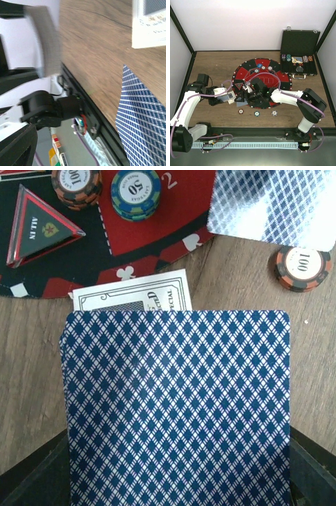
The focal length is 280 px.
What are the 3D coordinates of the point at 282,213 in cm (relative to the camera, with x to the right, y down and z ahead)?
(5.4, -5.9, 12.8)

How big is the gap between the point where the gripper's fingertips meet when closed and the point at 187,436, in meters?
0.021

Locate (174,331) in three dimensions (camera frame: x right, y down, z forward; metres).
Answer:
(0.002, -0.002, 0.076)

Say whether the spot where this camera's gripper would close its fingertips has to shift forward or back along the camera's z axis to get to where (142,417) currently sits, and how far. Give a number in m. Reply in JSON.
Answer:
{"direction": "back", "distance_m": 0.019}

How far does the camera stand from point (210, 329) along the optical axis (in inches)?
2.96

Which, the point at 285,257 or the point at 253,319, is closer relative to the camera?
the point at 253,319

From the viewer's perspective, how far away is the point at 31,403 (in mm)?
233

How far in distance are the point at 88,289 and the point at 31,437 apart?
133 millimetres

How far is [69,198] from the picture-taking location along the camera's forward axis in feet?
0.732

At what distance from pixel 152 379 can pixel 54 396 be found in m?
0.183

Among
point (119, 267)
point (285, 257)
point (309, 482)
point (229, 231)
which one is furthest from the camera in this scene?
point (119, 267)

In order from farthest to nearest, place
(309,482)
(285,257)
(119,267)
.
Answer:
1. (119,267)
2. (285,257)
3. (309,482)

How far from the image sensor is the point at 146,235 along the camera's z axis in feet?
0.744

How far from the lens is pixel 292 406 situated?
20.5cm

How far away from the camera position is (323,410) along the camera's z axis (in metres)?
0.202

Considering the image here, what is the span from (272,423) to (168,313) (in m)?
0.042

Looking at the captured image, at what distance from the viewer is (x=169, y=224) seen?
0.225 m

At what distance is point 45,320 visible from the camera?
9.29 inches

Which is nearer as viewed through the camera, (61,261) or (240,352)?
(240,352)

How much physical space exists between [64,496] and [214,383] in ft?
0.163

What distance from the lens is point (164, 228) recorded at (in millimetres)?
225

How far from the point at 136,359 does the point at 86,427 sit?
0.075 feet

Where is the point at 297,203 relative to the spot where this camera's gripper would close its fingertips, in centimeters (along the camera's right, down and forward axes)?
(5.6, -9.9, 3.1)

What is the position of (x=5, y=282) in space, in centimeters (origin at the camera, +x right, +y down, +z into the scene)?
(-14.0, -4.8, 24.1)

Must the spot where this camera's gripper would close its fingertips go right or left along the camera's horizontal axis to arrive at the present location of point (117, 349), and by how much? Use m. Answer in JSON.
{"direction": "left", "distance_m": 0.018}

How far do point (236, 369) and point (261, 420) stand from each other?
1.5 cm

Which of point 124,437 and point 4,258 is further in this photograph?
point 4,258
